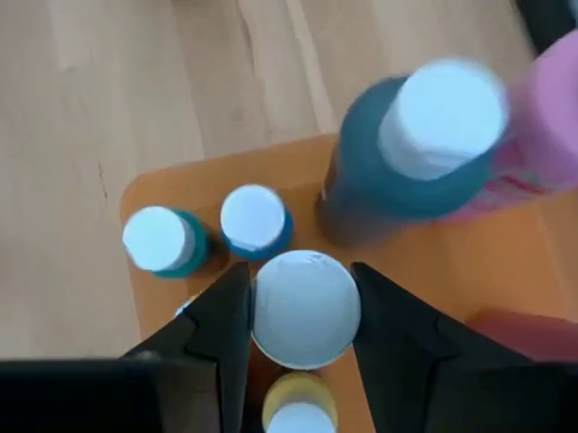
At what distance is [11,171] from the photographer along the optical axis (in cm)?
27.0

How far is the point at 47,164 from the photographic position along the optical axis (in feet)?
0.887

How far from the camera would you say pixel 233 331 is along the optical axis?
0.070m

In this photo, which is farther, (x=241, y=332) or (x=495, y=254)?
(x=495, y=254)

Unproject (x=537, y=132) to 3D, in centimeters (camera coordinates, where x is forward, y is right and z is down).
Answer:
(13.6, 8.3, -2.8)

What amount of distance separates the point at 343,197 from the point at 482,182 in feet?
0.167

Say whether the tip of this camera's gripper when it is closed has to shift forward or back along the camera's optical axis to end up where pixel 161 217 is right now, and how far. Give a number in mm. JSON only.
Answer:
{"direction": "forward", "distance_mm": 52}

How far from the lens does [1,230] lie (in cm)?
26.3

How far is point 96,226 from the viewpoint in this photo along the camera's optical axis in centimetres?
26.4

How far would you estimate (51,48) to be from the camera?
28.4cm

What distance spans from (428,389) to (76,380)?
0.170ft

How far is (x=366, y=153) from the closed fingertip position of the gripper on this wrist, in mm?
47

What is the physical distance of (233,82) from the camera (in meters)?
0.280

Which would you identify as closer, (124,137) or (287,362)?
(287,362)

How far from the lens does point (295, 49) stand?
0.932ft

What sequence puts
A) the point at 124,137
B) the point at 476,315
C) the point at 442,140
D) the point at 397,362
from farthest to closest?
the point at 124,137
the point at 476,315
the point at 442,140
the point at 397,362

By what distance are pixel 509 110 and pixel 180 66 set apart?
22.1cm

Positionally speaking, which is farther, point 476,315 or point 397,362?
point 476,315

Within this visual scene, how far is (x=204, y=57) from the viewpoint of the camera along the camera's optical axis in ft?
0.930

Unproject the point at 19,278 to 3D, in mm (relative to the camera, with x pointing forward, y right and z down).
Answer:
(258, -186, 43)

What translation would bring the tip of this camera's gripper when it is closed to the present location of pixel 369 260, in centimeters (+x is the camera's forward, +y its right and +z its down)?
(15.0, 4.8, 1.1)

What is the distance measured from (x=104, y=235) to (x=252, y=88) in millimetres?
147

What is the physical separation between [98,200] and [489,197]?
0.241m

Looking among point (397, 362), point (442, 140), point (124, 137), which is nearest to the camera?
point (397, 362)

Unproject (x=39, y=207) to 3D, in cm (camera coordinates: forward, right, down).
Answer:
(26.5, -17.7, -0.6)

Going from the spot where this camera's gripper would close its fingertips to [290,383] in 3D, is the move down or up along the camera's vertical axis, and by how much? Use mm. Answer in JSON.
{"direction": "down", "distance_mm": 57}

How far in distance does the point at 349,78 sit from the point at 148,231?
0.189 meters
